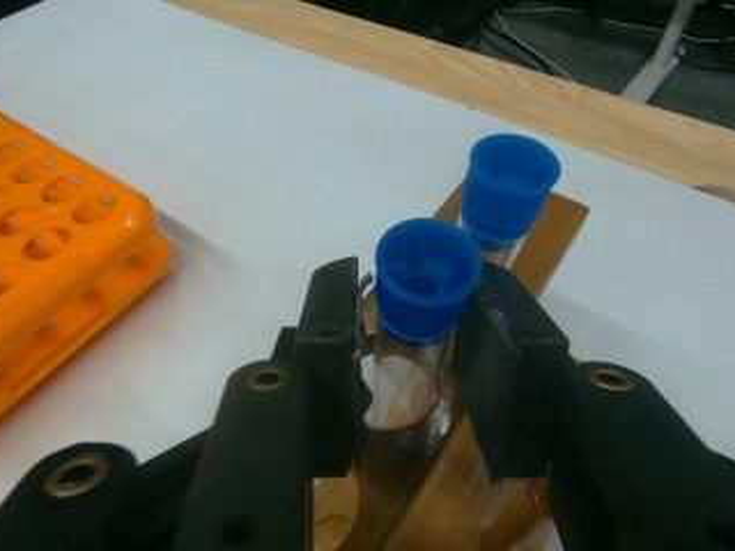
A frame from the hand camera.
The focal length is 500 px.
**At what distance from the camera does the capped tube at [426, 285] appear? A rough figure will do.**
It's roughly 8cm from the lens.

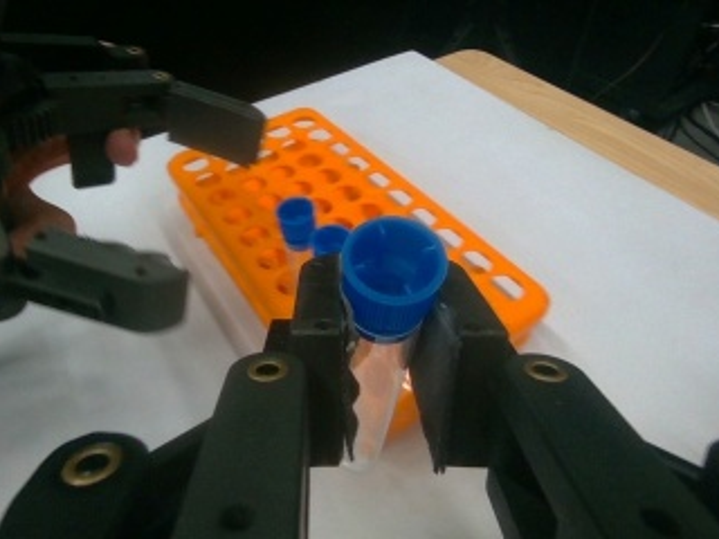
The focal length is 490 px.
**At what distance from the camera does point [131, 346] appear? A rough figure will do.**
It's roughly 29cm from the lens.

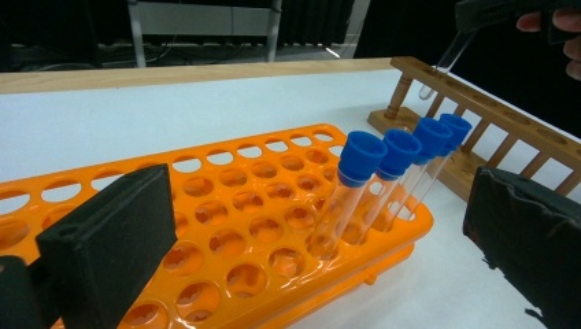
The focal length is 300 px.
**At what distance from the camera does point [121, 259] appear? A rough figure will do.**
It's roughly 6cm from the lens.

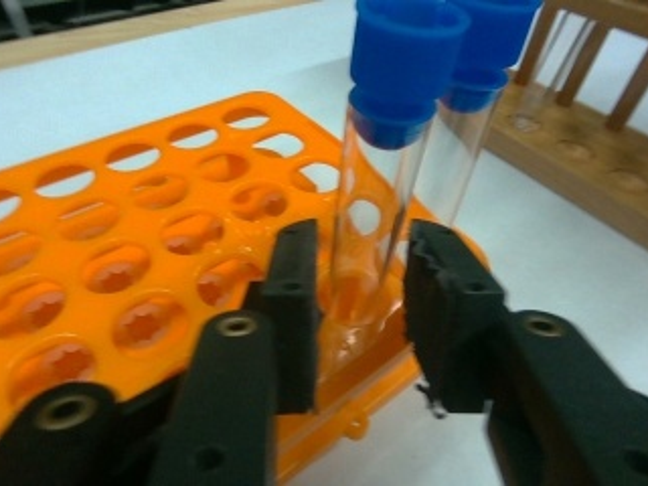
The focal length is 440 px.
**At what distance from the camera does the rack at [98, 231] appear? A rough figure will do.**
It's roughly 13cm from the lens.

